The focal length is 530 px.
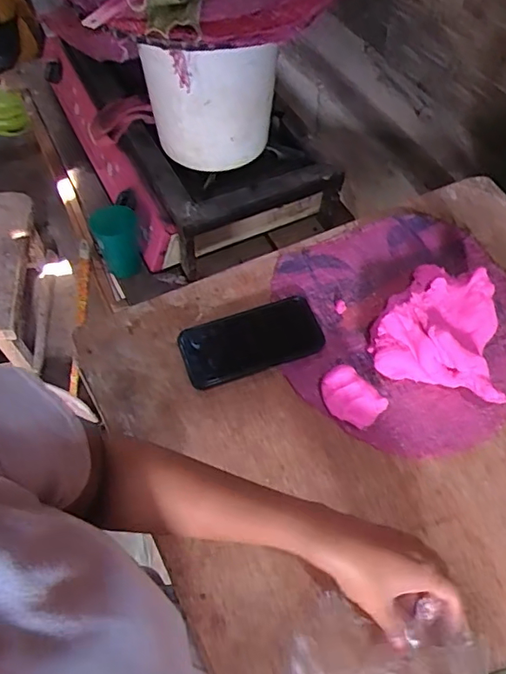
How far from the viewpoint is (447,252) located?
28.24 inches

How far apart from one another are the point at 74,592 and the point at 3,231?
152.7cm

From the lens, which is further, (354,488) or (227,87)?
(227,87)

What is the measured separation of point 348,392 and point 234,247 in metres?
0.503

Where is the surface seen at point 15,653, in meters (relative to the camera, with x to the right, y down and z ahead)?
(-0.111, 0.148, 0.246)

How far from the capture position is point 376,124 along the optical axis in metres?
1.089

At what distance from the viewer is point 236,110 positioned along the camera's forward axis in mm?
789

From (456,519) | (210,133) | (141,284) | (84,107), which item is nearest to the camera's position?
(456,519)

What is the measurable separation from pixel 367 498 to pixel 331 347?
0.181 m

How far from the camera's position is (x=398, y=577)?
1.405 ft

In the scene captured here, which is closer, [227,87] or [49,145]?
[227,87]

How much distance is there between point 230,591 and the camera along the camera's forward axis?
0.513 m

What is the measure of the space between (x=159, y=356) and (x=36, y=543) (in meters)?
0.369

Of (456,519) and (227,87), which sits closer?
(456,519)

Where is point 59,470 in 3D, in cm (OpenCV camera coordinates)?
(-12.5, 8.6, 34.2)

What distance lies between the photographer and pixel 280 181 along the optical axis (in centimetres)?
88.7

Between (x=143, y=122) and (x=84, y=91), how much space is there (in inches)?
9.82

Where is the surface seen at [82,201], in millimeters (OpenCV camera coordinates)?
(-354, -280, 1093)

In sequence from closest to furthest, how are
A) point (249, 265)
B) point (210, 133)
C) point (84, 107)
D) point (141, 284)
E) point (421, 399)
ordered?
point (421, 399) < point (249, 265) < point (210, 133) < point (141, 284) < point (84, 107)

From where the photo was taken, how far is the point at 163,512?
0.444m

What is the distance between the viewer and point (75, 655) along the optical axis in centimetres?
27.2

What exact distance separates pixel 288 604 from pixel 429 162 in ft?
2.777

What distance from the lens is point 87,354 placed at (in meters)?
0.635
